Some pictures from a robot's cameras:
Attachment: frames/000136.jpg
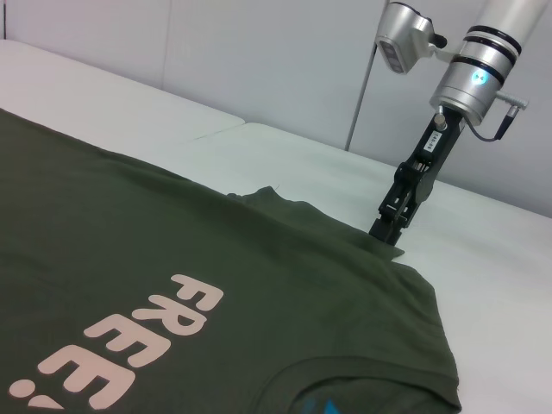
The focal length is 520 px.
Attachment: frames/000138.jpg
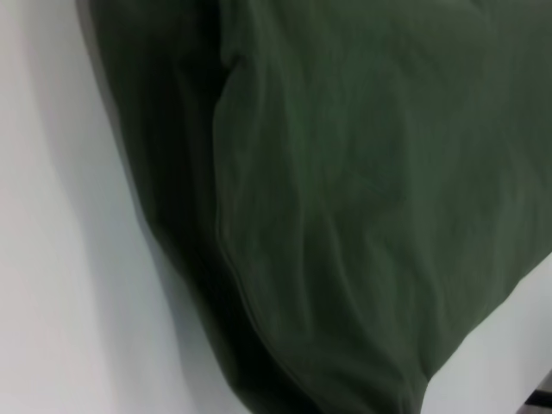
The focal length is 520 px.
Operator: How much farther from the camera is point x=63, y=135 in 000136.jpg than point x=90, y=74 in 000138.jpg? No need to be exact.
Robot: 49 cm
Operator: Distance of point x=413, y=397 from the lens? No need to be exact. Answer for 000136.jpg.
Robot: Roughly 35 cm
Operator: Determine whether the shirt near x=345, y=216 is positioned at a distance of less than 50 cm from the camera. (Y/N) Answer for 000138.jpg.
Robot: Y
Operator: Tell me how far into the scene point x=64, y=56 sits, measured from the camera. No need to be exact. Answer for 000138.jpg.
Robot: Roughly 17 cm
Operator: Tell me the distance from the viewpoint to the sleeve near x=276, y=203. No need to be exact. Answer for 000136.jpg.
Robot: Roughly 59 cm
